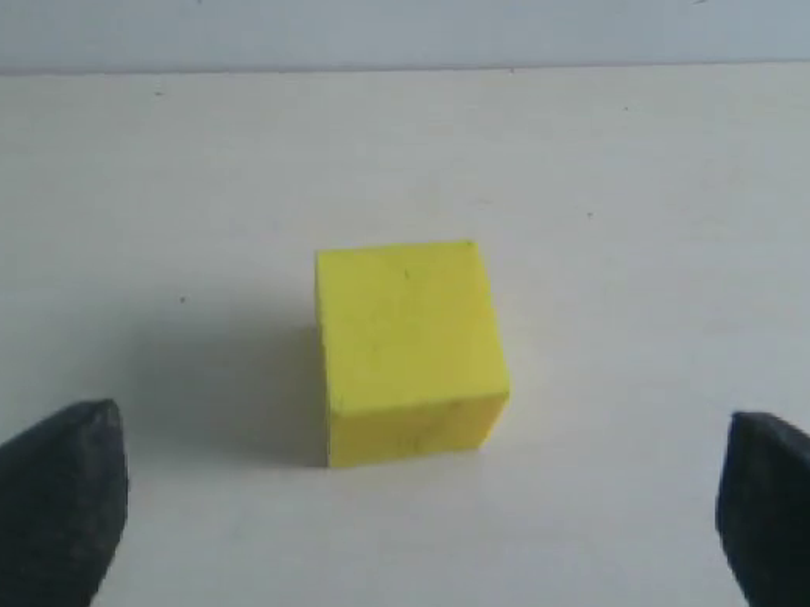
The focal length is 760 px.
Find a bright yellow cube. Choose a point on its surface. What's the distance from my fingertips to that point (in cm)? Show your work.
Where the fingertips would meet: at (436, 462), depth ≈ 12.0 cm
Bright yellow cube: at (416, 374), depth ≈ 24.9 cm
Ahead = object depth - fingertip depth = 24.9 - 12.0 = 12.9 cm
Right of the fingertips ≈ -0.5 cm
Down from the fingertips ≈ 0.6 cm
Straight-line distance = sqrt(ahead^2 + right^2 + down^2) = sqrt(12.9^2 + (-0.5)^2 + 0.6^2) = 12.9 cm
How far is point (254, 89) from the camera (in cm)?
37.8
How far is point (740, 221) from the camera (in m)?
0.378
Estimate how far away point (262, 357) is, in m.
0.309
